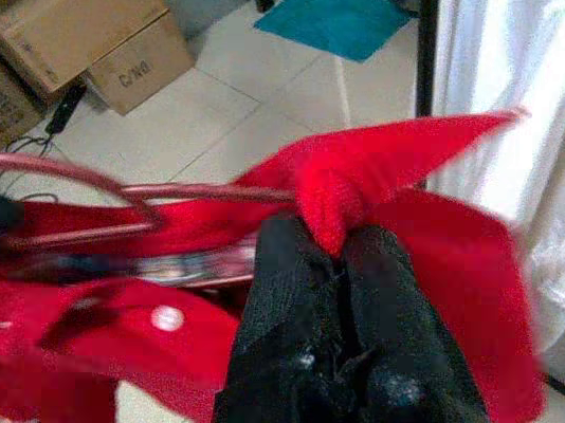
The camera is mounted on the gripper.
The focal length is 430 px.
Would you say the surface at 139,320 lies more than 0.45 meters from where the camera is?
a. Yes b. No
b
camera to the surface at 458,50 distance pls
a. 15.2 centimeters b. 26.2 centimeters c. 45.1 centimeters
c
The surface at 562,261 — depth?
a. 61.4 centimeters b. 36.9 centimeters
b
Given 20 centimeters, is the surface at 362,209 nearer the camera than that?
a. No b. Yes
b
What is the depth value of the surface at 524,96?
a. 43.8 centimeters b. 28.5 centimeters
b
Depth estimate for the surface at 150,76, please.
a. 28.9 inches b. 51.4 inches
b
